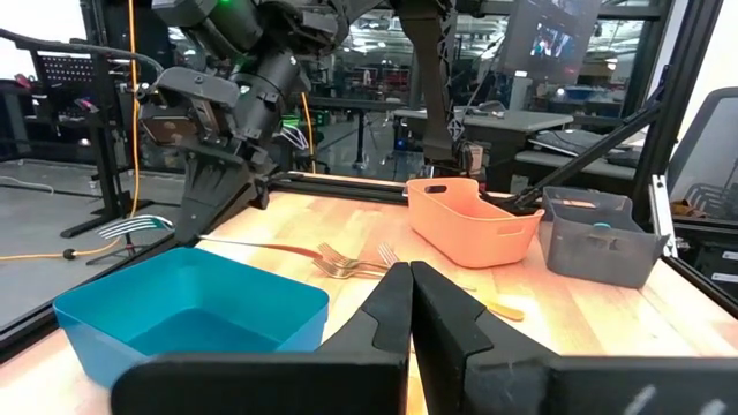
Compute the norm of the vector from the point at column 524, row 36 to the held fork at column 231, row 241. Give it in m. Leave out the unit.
0.876
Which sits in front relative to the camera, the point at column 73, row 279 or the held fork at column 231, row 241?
held fork at column 231, row 241
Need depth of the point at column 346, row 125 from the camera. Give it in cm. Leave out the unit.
375.0
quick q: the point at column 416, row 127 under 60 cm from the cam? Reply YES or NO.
NO
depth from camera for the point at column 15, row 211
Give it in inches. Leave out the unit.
108.8
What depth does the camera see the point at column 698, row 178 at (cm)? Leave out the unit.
114.4
